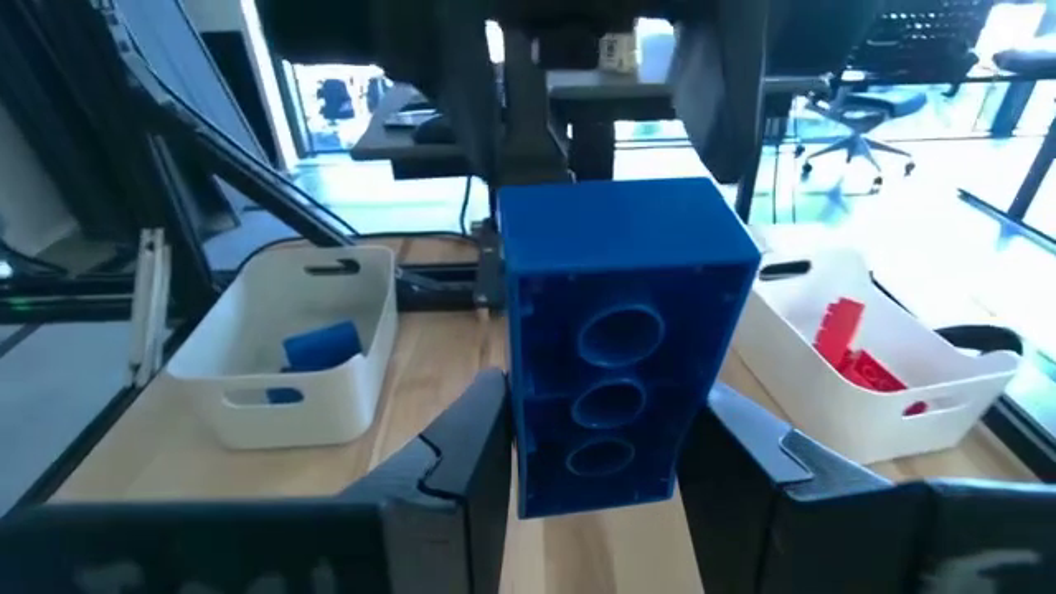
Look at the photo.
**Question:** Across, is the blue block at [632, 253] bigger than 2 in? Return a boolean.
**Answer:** false

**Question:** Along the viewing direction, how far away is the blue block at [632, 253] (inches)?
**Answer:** 2.5 in

